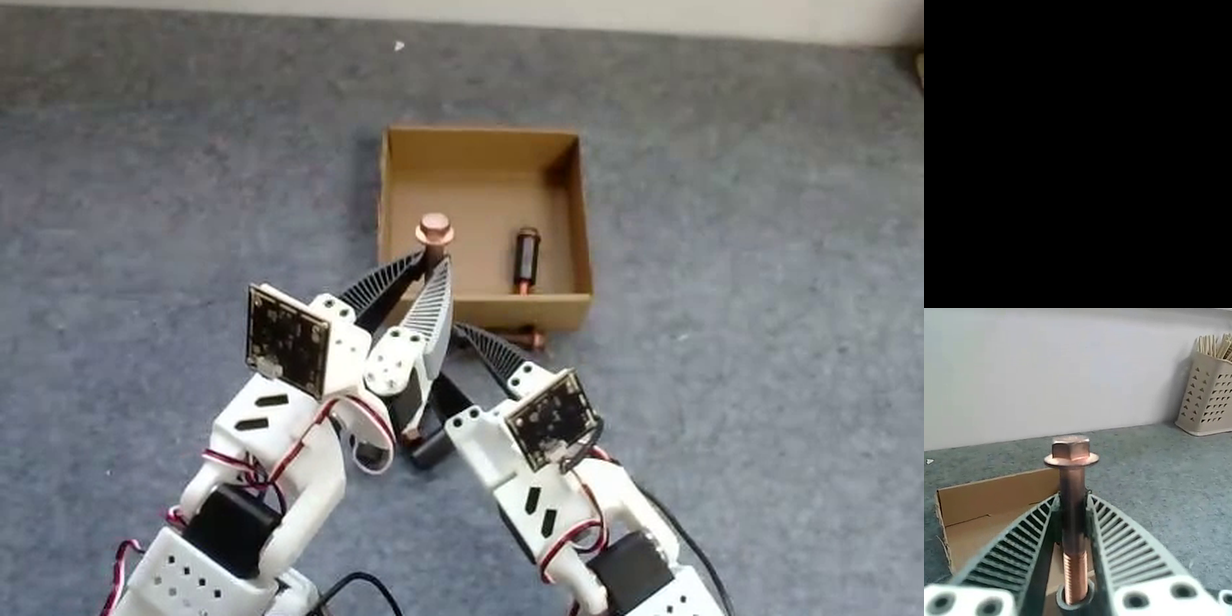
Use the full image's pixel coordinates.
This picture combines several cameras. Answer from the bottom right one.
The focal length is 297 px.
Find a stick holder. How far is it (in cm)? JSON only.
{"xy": [1218, 386], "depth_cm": 57.7}
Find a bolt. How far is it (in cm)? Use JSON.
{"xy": [1071, 458], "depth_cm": 11.3}
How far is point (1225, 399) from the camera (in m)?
0.610
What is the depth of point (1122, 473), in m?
0.471
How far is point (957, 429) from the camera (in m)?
0.459
